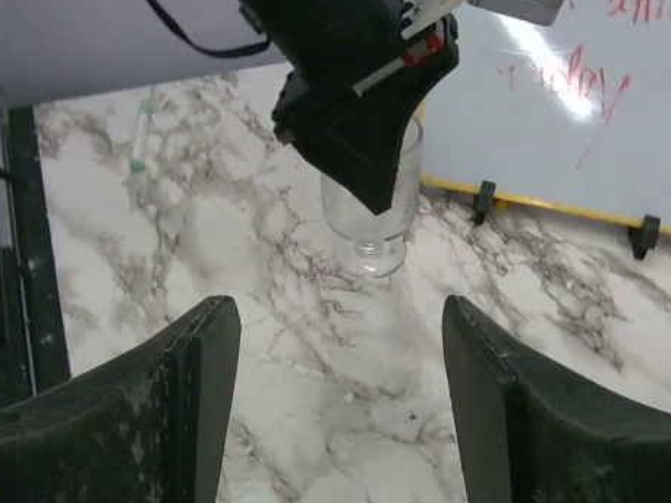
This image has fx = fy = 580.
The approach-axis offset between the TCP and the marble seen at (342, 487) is 3.2 centimeters.
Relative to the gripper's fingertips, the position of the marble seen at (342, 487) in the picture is lower.
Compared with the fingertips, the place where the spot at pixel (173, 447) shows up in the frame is lower.
